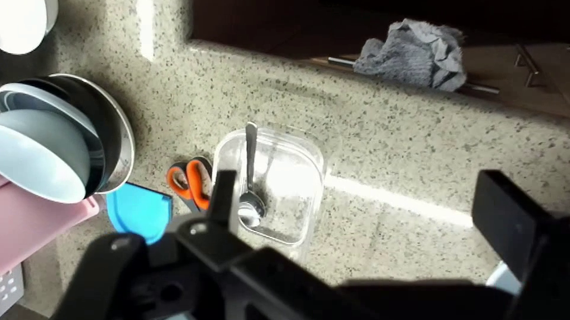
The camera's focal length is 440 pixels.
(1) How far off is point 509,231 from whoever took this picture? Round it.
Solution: 14 cm
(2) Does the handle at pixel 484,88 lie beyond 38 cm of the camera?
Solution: yes
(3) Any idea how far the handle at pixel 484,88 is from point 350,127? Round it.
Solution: 16 cm
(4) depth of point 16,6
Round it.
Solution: 51 cm
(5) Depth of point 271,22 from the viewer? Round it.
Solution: 83 cm
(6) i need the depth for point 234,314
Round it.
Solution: 10 cm
